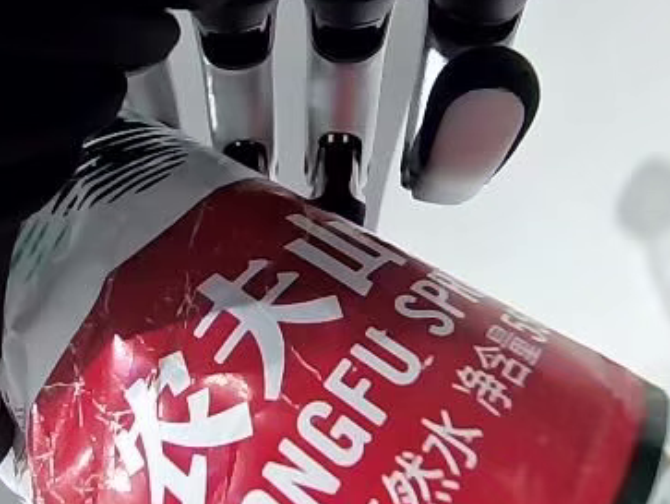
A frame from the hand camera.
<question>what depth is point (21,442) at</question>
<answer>Around 9.0cm</answer>
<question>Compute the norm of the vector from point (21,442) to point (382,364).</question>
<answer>Around 6.5cm</answer>
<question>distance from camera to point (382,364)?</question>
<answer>Around 7.4cm</answer>
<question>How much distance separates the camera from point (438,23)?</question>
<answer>Around 10.8cm</answer>
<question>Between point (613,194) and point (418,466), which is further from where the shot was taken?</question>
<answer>Point (613,194)</answer>
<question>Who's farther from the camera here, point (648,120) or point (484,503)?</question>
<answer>Point (648,120)</answer>
